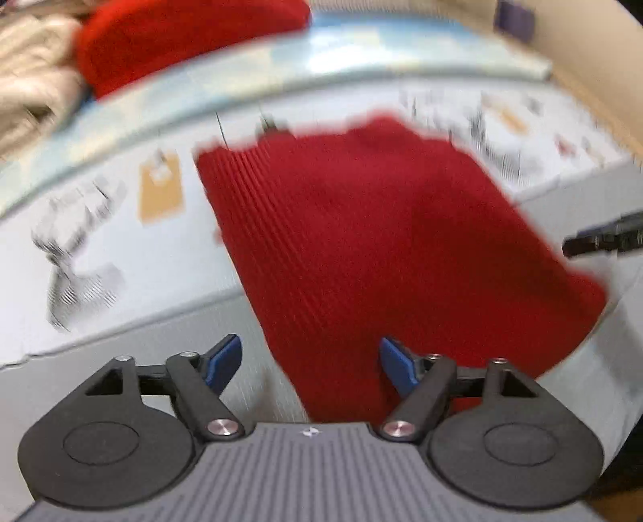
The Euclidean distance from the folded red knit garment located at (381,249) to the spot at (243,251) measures 10 cm.
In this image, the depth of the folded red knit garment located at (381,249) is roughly 19 cm.
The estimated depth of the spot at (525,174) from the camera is 36 cm.
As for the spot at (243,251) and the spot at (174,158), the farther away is the spot at (174,158).
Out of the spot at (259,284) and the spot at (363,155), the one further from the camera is the spot at (363,155).
